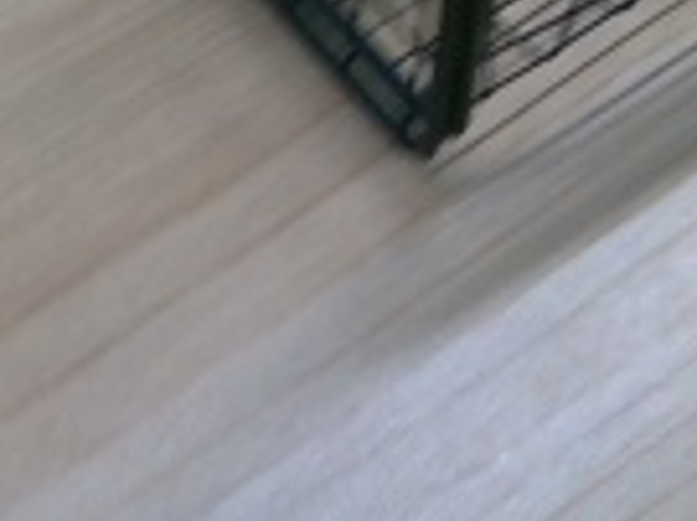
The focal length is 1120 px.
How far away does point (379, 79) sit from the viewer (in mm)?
161

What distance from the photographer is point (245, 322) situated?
0.153 meters

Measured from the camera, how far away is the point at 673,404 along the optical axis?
14.7 cm

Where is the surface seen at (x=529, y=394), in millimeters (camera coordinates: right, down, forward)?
(23, 17, 148)

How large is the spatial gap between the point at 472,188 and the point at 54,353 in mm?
63

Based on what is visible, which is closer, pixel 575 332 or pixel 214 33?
pixel 575 332

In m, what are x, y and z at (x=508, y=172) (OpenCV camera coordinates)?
(0.022, -0.012, 0.163)

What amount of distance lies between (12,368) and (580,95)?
89mm

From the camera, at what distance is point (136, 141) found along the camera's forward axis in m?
0.166

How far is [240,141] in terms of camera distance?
0.543 ft

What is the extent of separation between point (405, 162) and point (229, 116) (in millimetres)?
27

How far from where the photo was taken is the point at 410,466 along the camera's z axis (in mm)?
144

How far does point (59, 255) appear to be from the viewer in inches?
6.20

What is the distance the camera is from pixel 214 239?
15.8 centimetres

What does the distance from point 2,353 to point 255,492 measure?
1.61 inches

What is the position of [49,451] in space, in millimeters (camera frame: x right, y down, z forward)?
(-40, 25, 145)

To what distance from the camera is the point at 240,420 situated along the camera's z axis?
0.481 ft

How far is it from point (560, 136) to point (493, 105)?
11mm

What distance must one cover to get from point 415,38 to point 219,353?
5.7 centimetres
